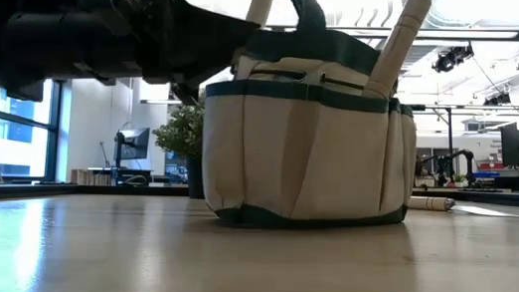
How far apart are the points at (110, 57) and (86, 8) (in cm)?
7.8
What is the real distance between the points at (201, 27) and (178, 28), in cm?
1.8
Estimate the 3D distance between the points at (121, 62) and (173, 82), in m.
0.053
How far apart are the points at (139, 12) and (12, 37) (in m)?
0.115
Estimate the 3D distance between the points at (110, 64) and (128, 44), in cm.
2.5
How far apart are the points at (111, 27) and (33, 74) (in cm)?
12.9
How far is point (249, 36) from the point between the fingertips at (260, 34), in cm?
1.6
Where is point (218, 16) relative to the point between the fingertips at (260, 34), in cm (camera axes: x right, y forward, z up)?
-3.3, -1.4, 0.9
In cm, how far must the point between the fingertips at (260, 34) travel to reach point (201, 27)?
4.8
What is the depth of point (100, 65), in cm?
26.0
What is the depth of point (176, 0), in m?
0.244
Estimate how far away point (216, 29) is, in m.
0.247
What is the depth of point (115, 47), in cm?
24.9
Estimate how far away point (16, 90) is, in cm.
26.7
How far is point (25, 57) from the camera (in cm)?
26.0
